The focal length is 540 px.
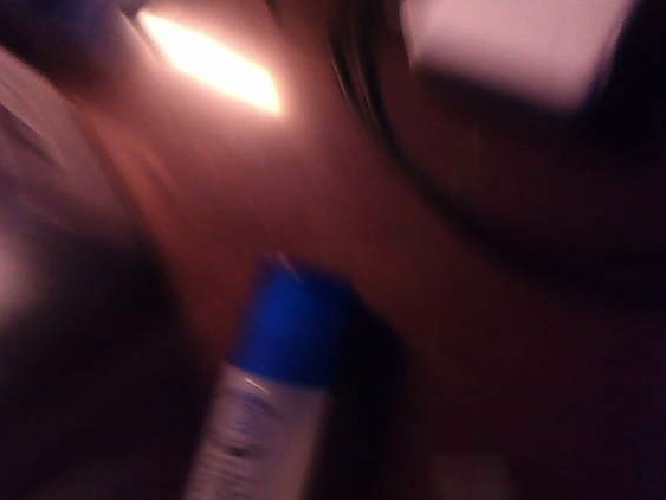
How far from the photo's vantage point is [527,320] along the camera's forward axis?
200mm

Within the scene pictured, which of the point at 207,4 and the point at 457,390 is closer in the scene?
the point at 457,390

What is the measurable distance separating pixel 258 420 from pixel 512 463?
3.57 inches

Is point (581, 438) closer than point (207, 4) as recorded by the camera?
Yes

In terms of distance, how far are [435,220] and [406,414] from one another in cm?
7.7

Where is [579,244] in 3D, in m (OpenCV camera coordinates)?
(0.092, -0.002, 0.200)

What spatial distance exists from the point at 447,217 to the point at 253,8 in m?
0.142

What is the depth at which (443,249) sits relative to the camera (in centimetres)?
21.5

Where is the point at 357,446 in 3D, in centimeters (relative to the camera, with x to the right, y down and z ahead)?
(0.9, 7.4, 20.3)

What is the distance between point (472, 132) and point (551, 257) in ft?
0.197

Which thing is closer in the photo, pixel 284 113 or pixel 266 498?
pixel 266 498

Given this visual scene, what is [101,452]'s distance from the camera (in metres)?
0.231

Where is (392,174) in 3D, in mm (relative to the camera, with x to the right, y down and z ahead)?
(25, -32, 228)

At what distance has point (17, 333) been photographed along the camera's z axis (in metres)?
0.216

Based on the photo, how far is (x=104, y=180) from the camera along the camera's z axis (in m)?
0.250

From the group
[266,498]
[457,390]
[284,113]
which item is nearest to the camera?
[266,498]

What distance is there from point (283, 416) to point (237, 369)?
0.075 ft

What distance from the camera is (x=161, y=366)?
0.765 ft

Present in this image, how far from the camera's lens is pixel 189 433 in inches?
8.75

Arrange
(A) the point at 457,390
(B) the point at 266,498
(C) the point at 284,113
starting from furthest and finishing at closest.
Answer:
(C) the point at 284,113
(A) the point at 457,390
(B) the point at 266,498

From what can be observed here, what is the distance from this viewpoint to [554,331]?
0.197 m

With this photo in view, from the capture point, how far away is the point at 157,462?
8.77 inches

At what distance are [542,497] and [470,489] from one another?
24mm
